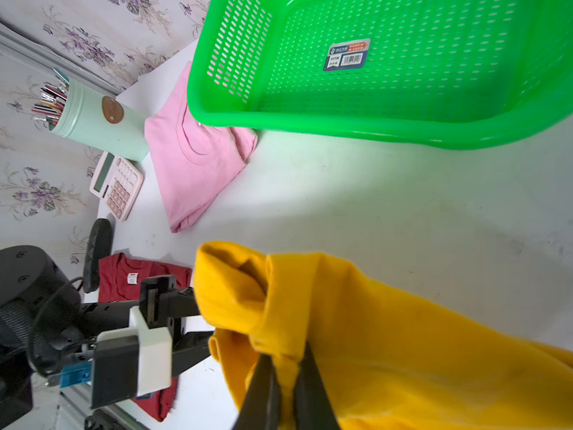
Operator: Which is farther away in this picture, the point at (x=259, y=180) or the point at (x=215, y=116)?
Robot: the point at (x=259, y=180)
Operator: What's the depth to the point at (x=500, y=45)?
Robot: about 22.2 centimetres
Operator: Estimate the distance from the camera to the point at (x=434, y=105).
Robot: about 24.2 centimetres
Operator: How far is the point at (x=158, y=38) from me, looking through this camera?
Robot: about 54.2 centimetres
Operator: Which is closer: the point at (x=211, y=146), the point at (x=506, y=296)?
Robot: the point at (x=506, y=296)
